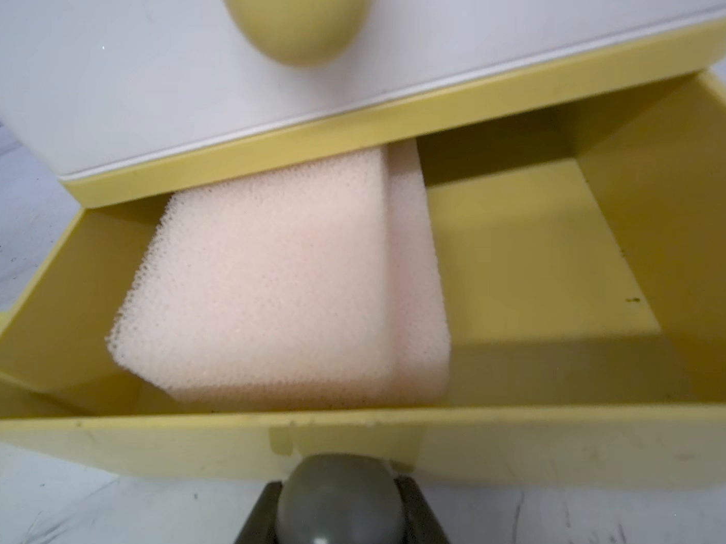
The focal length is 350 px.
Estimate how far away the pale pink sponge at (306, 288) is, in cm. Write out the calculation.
Physical span ≈ 8.6 cm
Edge pixels: (114, 321), (438, 267)
Span in pixels = √((438 − 114)² + (321 − 267)²) = 328 px
Distance = focal length × physical span ÷ span in pixels = 350 × 8.6 ÷ 328 = 9.2 cm
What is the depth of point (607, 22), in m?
0.074
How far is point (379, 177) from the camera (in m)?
0.097
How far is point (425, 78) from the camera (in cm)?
8.1
